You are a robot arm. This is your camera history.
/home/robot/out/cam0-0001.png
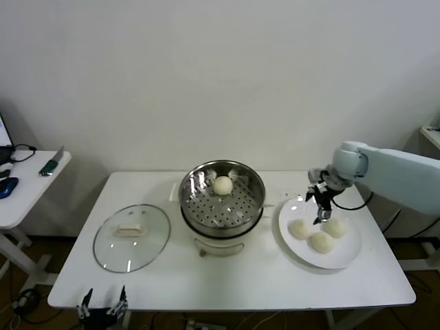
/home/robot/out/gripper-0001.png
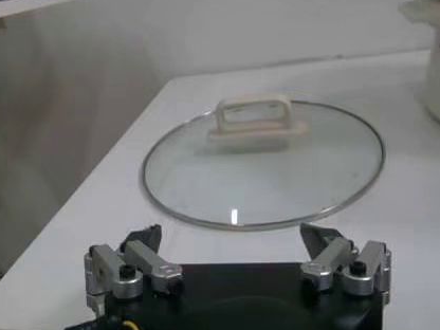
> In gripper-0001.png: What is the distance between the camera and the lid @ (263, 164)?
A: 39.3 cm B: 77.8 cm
A
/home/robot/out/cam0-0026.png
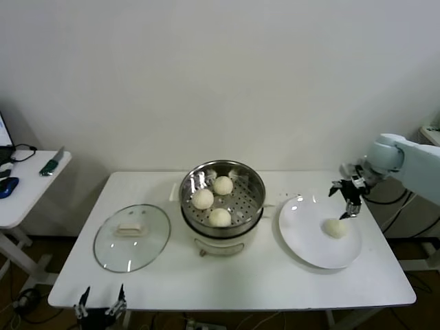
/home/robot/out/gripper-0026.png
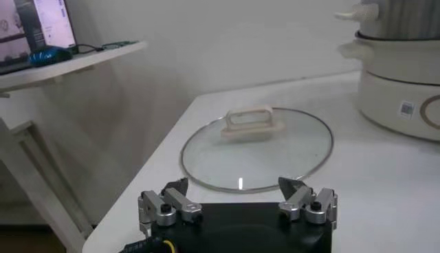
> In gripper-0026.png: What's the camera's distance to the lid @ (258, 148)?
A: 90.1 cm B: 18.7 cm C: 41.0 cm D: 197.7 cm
C
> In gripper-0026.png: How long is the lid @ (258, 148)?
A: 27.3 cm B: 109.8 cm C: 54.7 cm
A
